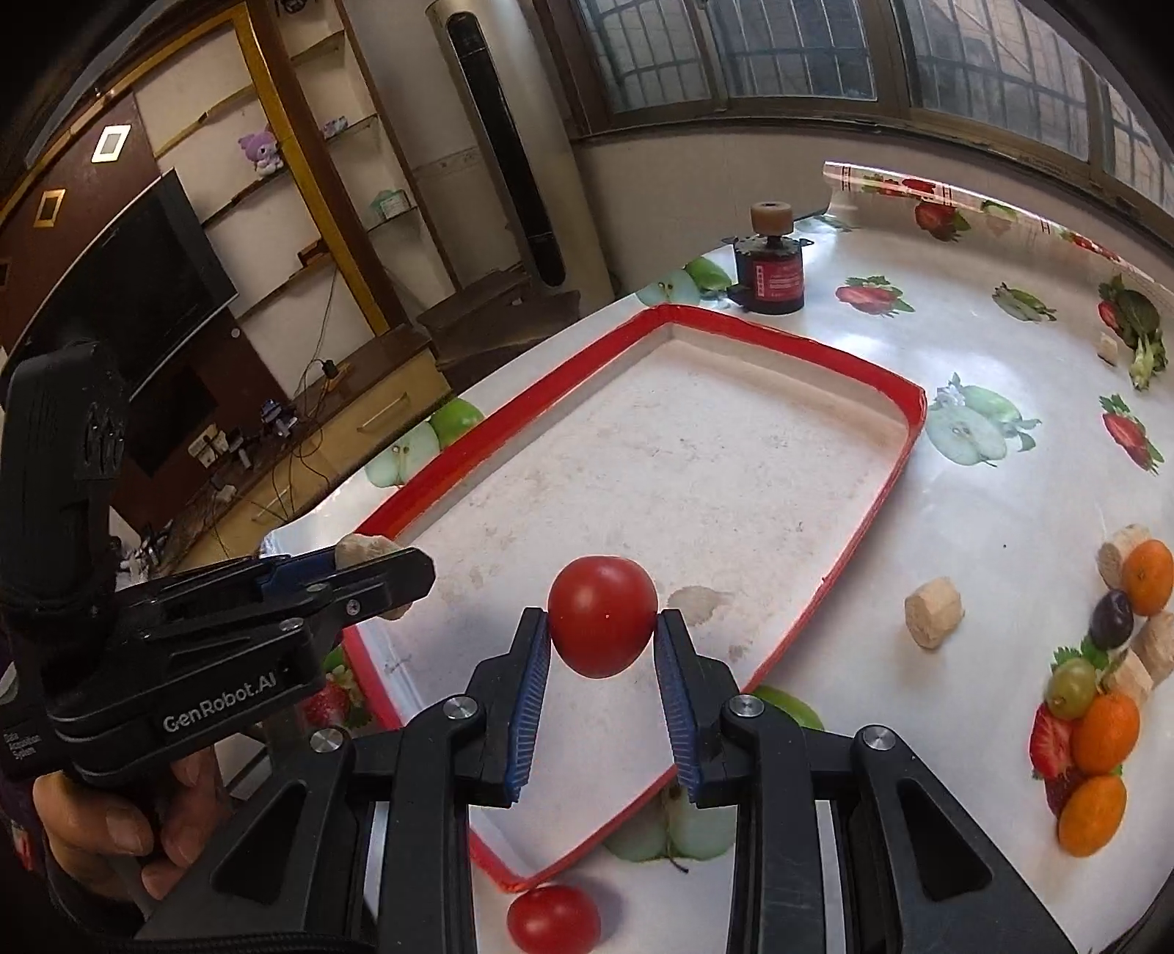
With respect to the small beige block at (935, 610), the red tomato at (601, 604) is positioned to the left in the frame.
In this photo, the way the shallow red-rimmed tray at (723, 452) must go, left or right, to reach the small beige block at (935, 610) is right.
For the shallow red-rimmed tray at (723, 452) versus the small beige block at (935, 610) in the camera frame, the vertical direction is up.
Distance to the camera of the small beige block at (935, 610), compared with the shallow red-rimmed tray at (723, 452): closer.
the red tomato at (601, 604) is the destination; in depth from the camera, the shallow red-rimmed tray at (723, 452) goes closer
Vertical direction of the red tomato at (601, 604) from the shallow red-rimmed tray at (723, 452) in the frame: down
